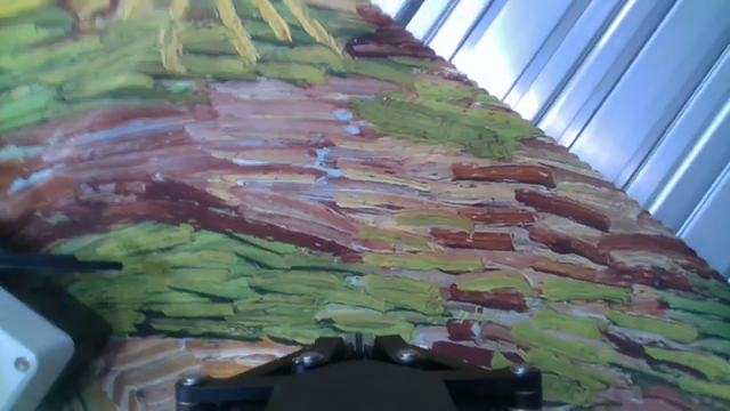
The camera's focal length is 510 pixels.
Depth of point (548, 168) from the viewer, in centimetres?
30.0 cm
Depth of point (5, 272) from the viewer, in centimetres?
30.6 cm
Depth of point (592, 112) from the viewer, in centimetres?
29.9 cm
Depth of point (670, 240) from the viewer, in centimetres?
29.5 cm
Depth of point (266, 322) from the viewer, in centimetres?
30.7 cm
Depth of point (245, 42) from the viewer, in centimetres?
31.0 cm
